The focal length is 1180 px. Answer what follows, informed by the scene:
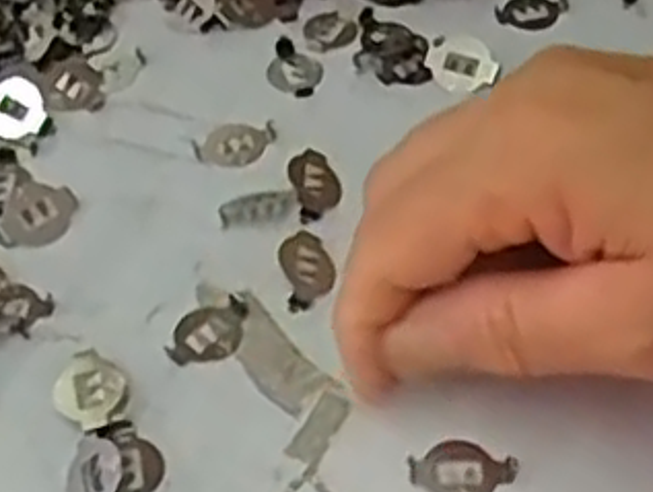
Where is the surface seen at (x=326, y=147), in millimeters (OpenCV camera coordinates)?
(0, -27, 327)

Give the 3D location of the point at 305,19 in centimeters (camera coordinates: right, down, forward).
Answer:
(-0.6, -6.9, 36.3)

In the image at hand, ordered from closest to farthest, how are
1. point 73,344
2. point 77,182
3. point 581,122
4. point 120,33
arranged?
point 581,122
point 73,344
point 77,182
point 120,33

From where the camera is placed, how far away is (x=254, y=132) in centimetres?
33.1

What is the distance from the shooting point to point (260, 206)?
0.312 metres

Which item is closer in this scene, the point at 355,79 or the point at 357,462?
the point at 357,462

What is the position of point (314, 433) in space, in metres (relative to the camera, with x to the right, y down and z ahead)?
(-0.003, 0.043, 0.270)

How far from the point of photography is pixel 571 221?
22.4 cm

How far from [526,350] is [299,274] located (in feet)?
0.237

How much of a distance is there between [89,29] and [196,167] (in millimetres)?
67

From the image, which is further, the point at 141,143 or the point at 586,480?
the point at 141,143

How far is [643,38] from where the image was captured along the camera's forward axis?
0.358 m

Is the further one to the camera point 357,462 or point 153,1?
point 153,1

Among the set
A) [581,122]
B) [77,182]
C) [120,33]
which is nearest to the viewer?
[581,122]

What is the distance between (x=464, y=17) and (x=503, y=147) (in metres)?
0.143

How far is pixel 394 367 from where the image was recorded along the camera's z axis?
256mm

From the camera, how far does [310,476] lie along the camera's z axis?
10.38 inches

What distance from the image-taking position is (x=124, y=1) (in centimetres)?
36.6

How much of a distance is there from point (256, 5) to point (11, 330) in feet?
0.432

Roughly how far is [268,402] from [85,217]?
0.252 ft

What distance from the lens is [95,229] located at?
311mm

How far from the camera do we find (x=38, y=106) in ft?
1.094

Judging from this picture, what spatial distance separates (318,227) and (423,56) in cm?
7.0
